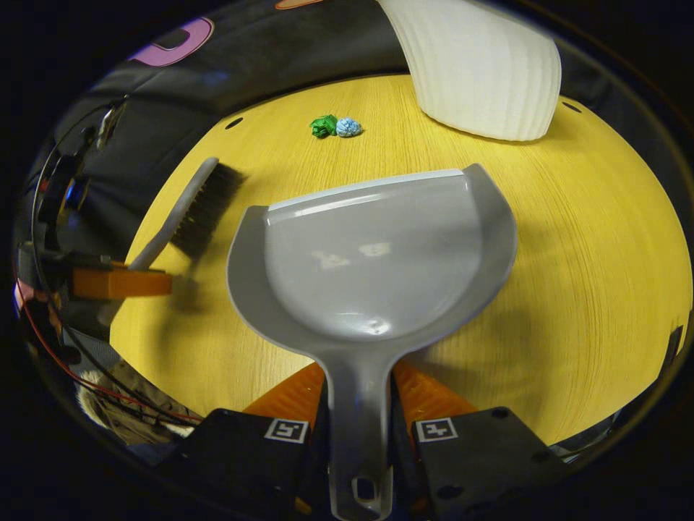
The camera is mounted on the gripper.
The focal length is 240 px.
Q1. Tell me the distance between the camera and the grey dustpan at (371, 254).
A1. 6.7 inches

Q2. Compute the norm of the vector from the spot at (408, 123) to the green paper ball at (324, 126).
A2. 4.3 inches

Q3. How far is the grey dustpan at (371, 254) from the spot at (468, 367)?
A3. 4.4 inches

Q4. what depth is the green paper ball at (324, 126) at
A4. 9.9 inches

Q5. Can you see whether the spot at (484, 331) or the spot at (433, 260) is farther from the camera?
A5. the spot at (433, 260)

Q6. In terms of depth, which comes first from the camera: the spot at (408, 123) or the spot at (474, 259)?
A6. the spot at (474, 259)

Q7. How far away from the viewer does the spot at (468, 367) sit?
A7. 4.6 inches

Q8. Depth of the spot at (416, 330) from the viewer?
A8. 5.4 inches

